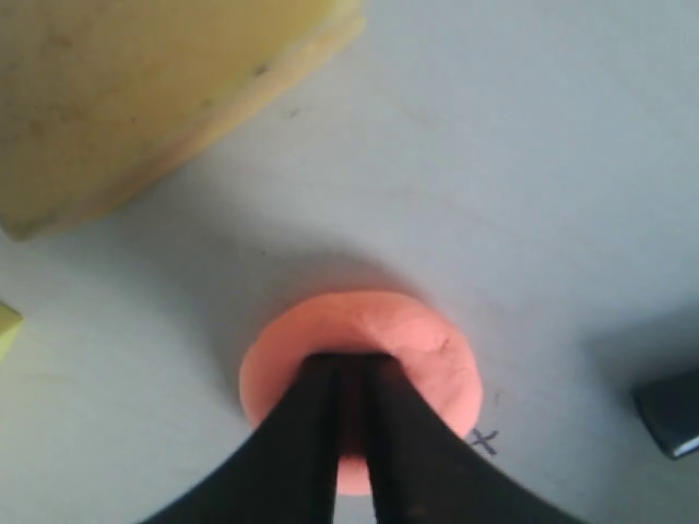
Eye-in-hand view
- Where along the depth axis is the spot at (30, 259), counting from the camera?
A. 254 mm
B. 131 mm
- B. 131 mm
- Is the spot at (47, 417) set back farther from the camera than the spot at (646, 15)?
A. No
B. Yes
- B. Yes
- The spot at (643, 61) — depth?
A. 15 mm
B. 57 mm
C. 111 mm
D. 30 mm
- C. 111 mm
